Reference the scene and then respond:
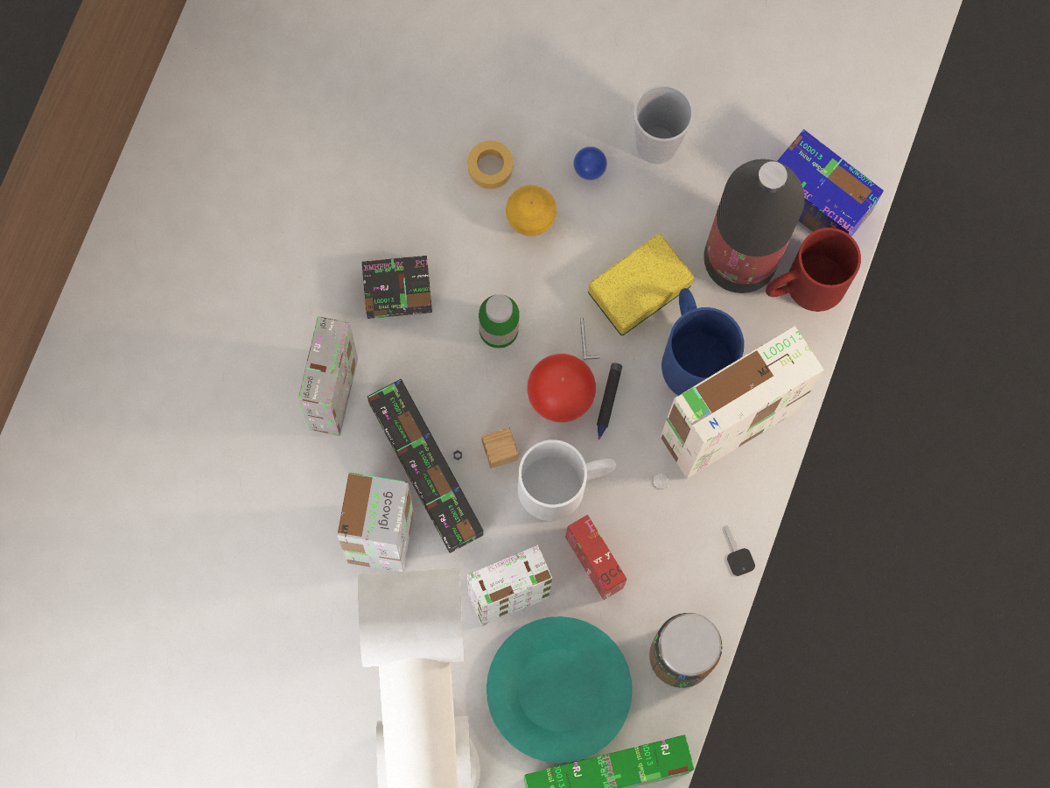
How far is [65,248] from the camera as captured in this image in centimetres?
264.0

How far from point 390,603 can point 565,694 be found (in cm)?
51.4

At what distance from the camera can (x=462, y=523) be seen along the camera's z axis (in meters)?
2.599

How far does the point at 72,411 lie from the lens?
2660 mm

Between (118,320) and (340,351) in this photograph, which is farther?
(118,320)

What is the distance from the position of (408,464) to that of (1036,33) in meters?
1.668

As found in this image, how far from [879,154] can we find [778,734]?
1.126m

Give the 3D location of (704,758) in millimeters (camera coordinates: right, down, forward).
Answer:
(275, 558, 3518)

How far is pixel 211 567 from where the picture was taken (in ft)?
8.604

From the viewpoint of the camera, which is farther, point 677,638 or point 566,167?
point 566,167

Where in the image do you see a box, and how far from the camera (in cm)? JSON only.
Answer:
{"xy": [375, 522], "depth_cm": 243.6}

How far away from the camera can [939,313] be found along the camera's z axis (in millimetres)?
3679

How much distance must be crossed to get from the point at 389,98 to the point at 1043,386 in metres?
1.382

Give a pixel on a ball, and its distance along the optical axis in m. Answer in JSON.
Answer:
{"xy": [590, 163], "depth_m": 2.695}

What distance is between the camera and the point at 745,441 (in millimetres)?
2650

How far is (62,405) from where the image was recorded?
266.1 centimetres

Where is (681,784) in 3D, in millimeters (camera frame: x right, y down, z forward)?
(175, 438, 2577)

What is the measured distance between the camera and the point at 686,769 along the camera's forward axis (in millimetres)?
2492
